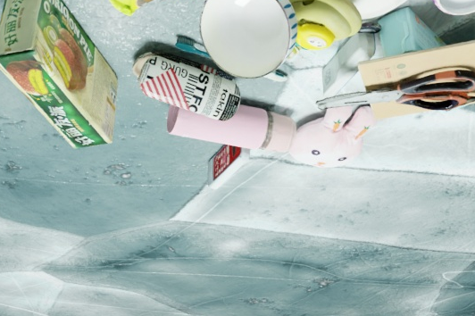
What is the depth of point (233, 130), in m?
1.251
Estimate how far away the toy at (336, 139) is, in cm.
132.5
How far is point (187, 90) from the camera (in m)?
1.156
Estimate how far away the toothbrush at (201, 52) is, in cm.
118.2
